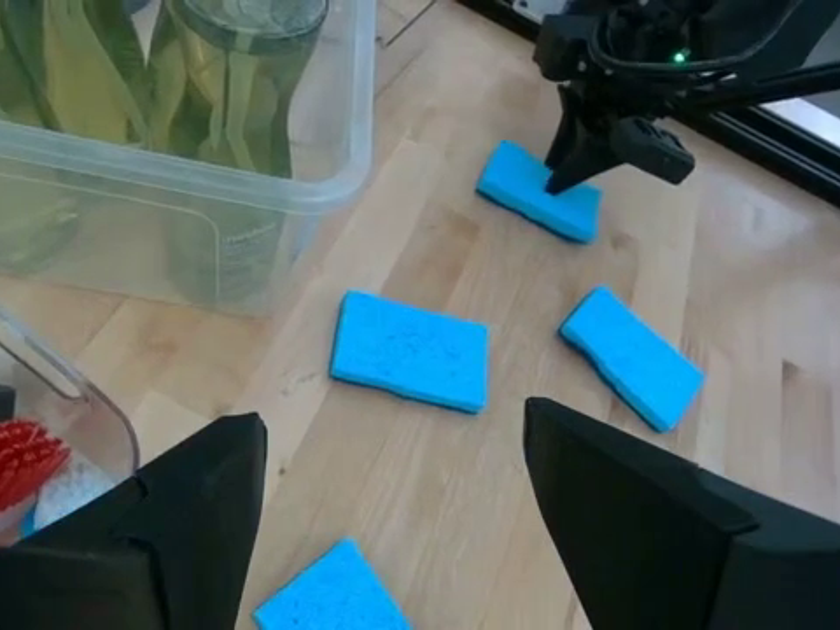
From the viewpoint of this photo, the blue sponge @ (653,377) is 414 mm away.
